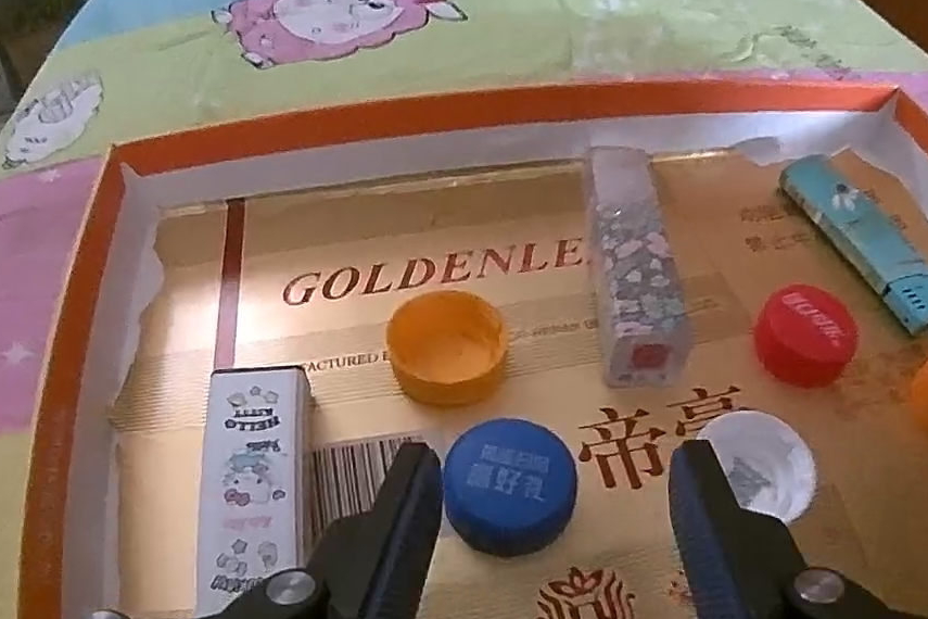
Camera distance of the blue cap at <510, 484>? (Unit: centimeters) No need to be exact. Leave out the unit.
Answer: 13
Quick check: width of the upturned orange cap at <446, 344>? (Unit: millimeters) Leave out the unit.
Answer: 30
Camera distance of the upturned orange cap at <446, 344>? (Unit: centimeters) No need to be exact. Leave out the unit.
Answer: 16
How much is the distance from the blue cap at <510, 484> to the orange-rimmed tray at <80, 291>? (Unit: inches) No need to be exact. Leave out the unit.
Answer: 5
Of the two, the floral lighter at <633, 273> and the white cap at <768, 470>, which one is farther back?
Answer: floral lighter
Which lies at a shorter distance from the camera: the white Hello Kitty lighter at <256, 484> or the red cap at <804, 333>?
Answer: white Hello Kitty lighter
